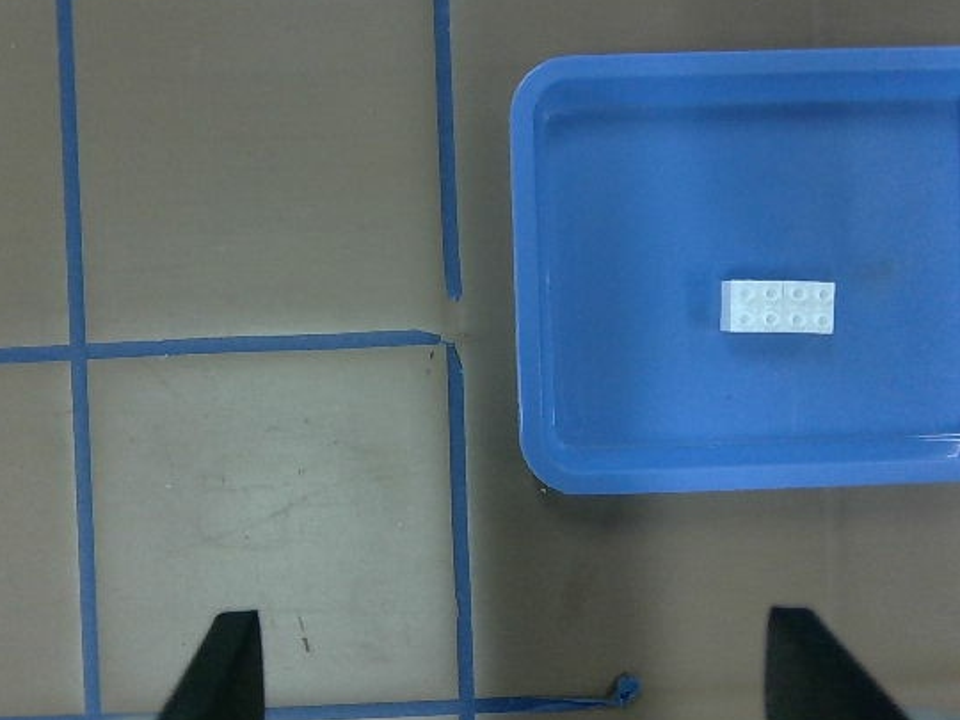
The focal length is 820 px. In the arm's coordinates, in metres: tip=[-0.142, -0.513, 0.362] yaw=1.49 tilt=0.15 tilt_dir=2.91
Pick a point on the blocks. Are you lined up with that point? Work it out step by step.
Blocks: at (779, 306)
Where the gripper would land: (467, 428)
Gap right in the image ~ 0.195 m
Gap up in the image ~ 0.074 m
Image right, in the arm's axes = (cos(yaw), sin(yaw)) = (cos(1.49), sin(1.49)) = (0.081, 0.997)
Image up, in the arm's axes = (-sin(yaw), cos(yaw)) = (-0.997, 0.081)
Move = gap right * image right + gap up * image up = 0.195 * (0.081, 0.997) + 0.074 * (-0.997, 0.081) = (-0.058, 0.200) m
New position = tip + move = (-0.142, -0.513) + (-0.058, 0.200) = (-0.200, -0.313) m
Length of the move = sqrt((-0.058)**2 + 0.200**2) = 0.208 m
Lined up (within 0.02 m)? 0.208 >= 0.02, so no
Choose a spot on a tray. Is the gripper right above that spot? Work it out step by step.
Tray: at (735, 475)
Where the gripper would land: (467, 428)
Gap right in the image ~ 0.162 m
Gap up in the image ~ -0.029 m
Image right, in the arm's axes = (cos(yaw), sin(yaw)) = (cos(1.49), sin(1.49)) = (0.081, 0.997)
Image up, in the arm's axes = (-sin(yaw), cos(yaw)) = (-0.997, 0.081)
Move = gap right * image right + gap up * image up = 0.162 * (0.081, 0.997) + (-0.029) * (-0.997, 0.081) = (0.042, 0.159) m
New position = tip + move = (-0.142, -0.513) + (0.042, 0.159) = (-0.100, -0.354) m
Length of the move = sqrt(0.042**2 + 0.159**2) = 0.164 m
Lined up (within 0.02 m)? 0.164 >= 0.02, so no
